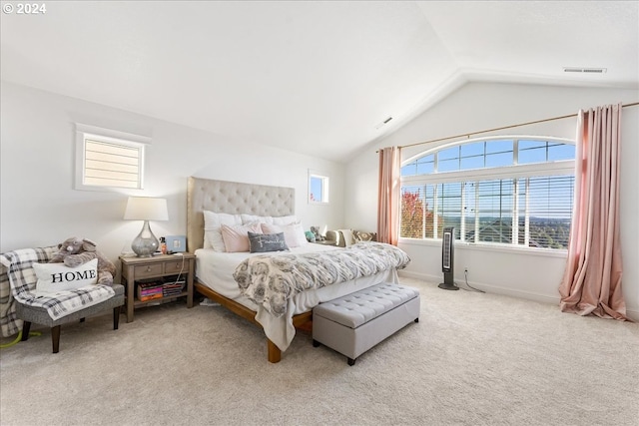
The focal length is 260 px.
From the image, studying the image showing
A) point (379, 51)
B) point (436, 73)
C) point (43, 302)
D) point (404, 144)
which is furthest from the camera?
point (404, 144)

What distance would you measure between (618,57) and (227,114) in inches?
174

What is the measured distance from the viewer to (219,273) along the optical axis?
290cm

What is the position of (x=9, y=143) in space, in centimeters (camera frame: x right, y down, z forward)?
(-296, -67, 251)

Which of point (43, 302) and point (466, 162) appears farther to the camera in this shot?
point (466, 162)

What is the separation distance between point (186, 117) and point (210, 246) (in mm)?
1772

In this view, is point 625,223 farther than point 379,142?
No

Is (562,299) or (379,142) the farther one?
(379,142)

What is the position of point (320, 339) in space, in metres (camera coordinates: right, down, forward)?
(0.01, 1.10, 2.28)

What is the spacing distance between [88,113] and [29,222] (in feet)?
4.23

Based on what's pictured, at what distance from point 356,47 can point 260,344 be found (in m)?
3.34

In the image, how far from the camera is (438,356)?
2236mm

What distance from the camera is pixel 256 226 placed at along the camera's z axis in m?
3.73

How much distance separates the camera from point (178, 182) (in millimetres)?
3635

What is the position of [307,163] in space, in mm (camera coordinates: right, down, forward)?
(-254, -1016, 5363)

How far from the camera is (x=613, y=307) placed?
10.4ft

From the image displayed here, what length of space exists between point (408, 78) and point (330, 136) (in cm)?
158

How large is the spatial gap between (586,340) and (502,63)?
10.9 feet

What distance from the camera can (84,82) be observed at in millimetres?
2693

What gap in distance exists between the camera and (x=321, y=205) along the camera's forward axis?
223 inches

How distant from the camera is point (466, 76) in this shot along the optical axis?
414 centimetres

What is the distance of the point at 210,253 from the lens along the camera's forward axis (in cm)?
324

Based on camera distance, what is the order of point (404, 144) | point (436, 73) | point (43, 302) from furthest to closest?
point (404, 144) > point (436, 73) > point (43, 302)
